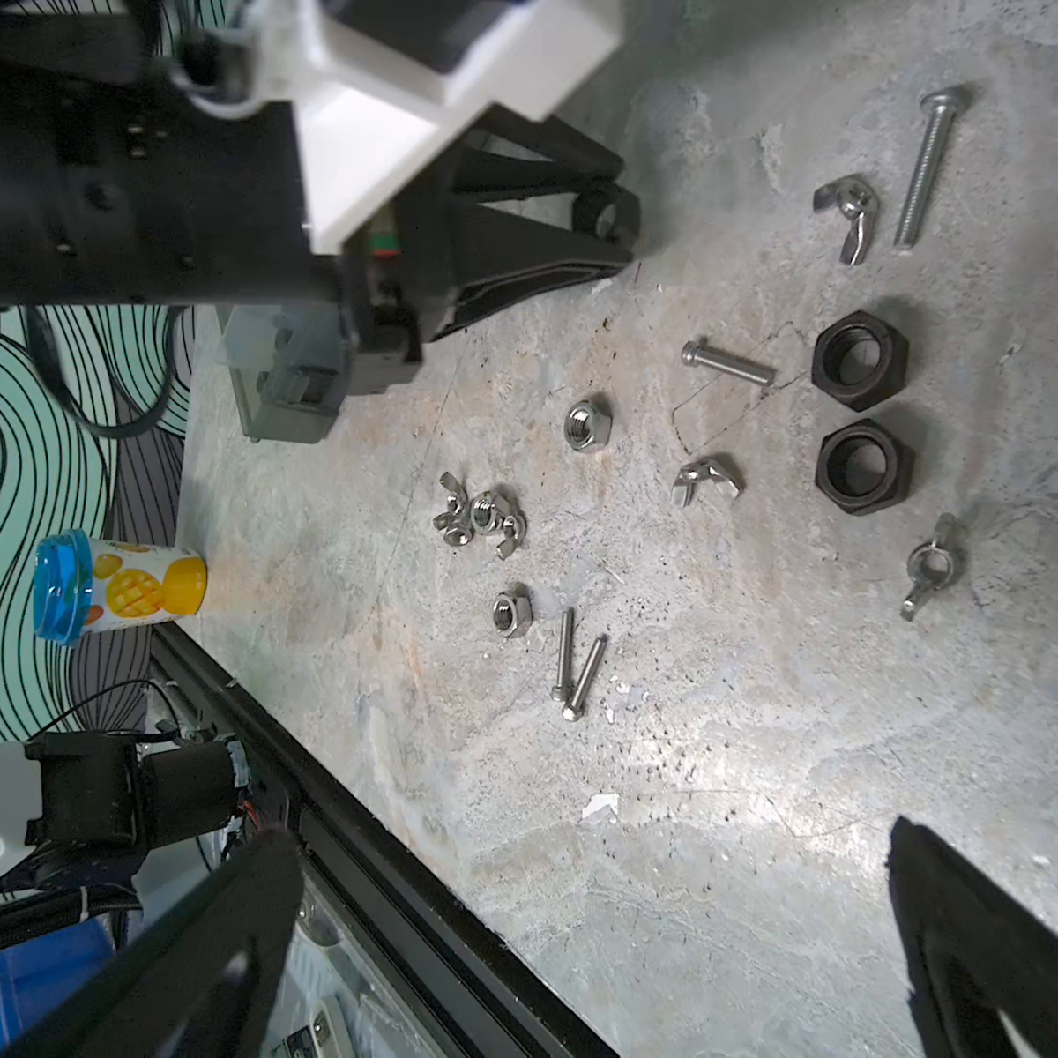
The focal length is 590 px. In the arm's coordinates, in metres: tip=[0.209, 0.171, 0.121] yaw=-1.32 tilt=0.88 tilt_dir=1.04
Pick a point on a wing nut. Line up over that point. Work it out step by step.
Wing nut: pixel (857, 200)
Spot straight below the gripper: (829, 734)
Offset right in the image: about 0.017 m
Offset up in the image: about 0.152 m
Image right, in the arm's axes = (cos(yaw), sin(yaw)) = (cos(-1.32), sin(-1.32)) = (0.248, -0.969)
Image up, in the arm's axes = (-sin(yaw), cos(yaw)) = (0.969, 0.248)
Move = offset right * image right + offset up * image up = 0.017 * (0.248, -0.969) + 0.152 * (0.969, 0.248) = (0.152, 0.021) m
Target = tip + move = (0.209, 0.171) + (0.152, 0.021) = (0.361, 0.192) m
Distance to move = sqrt(0.152^2 + 0.021^2) = 0.153 m
Already lined up (within 0.02 m)? 0.153 >= 0.02, so no
